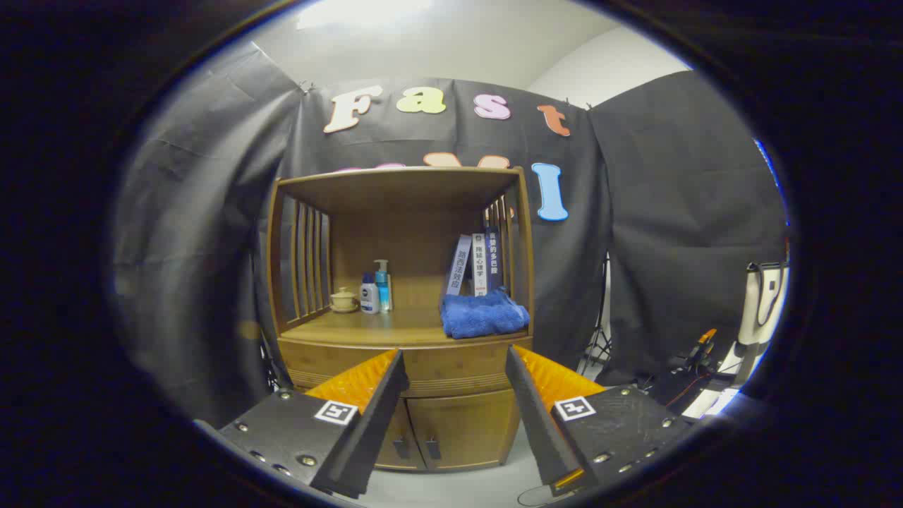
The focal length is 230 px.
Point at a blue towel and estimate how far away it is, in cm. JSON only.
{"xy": [487, 315], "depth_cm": 42.7}
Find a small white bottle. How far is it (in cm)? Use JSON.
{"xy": [368, 288], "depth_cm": 64.8}
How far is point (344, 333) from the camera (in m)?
0.455
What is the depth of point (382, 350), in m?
0.391
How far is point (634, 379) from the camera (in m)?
0.829
